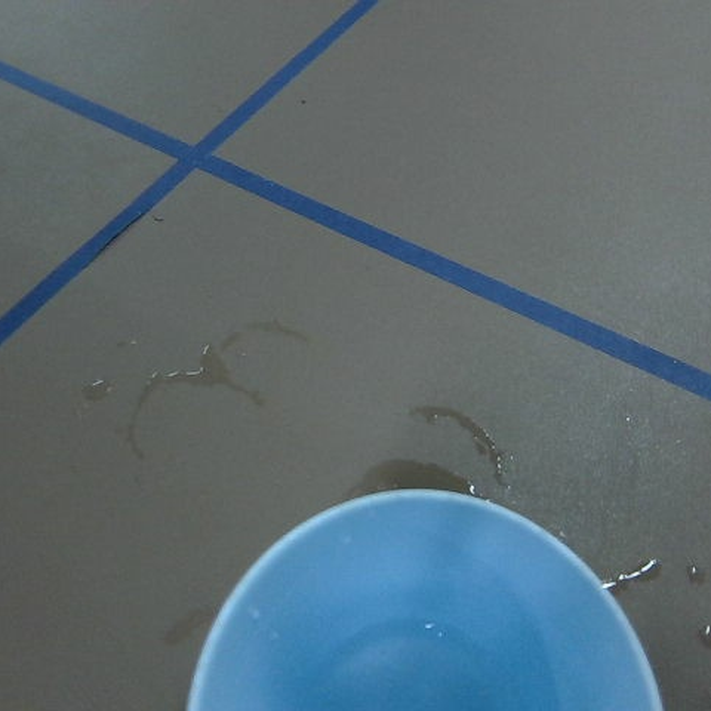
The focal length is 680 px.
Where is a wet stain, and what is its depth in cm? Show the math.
Position in the image: (197, 618)
Endpoints: (163, 641), (215, 608)
Apparent size = √((215 − 163)² + (641 − 608)²) = 62 px
Actual size ≈ 1.7 cm
Distance = focal length × actual size ÷ apparent size = 680 × 1.7 ÷ 62 = 18.6 cm
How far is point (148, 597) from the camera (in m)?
0.20
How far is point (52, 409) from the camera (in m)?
0.24
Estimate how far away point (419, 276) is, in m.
0.27
